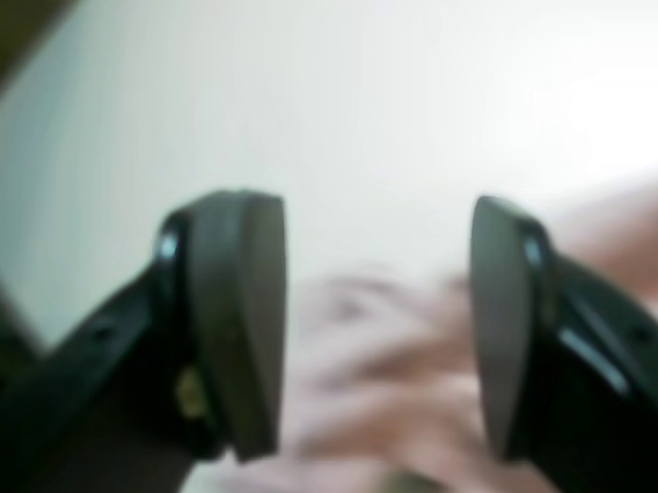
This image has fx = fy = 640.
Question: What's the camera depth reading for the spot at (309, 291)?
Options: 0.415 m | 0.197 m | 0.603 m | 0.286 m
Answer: 0.286 m

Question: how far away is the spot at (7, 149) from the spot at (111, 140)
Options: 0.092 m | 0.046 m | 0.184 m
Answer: 0.092 m

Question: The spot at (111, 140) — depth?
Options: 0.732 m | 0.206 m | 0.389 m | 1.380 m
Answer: 0.389 m

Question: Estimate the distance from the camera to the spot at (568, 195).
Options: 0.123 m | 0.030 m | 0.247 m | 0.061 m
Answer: 0.247 m

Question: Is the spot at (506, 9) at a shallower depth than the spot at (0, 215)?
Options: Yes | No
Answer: Yes

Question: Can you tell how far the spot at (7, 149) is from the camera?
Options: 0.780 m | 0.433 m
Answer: 0.433 m

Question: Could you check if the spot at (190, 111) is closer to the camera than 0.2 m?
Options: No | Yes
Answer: No

